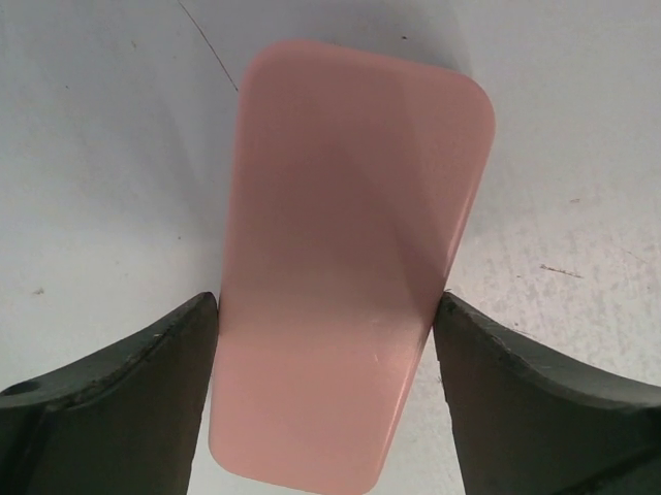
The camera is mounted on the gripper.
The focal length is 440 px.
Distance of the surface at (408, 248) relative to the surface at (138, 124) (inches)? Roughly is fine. They're about 4in apart.
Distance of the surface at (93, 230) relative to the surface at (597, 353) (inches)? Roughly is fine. They're about 8in apart.
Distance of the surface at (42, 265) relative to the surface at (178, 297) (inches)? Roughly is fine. They're about 2in apart.
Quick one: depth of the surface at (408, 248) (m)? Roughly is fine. The camera is 0.13m from the surface at (408, 248).
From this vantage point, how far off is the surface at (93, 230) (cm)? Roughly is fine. That's 17cm.
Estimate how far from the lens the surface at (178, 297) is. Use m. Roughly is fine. The depth is 0.18m.
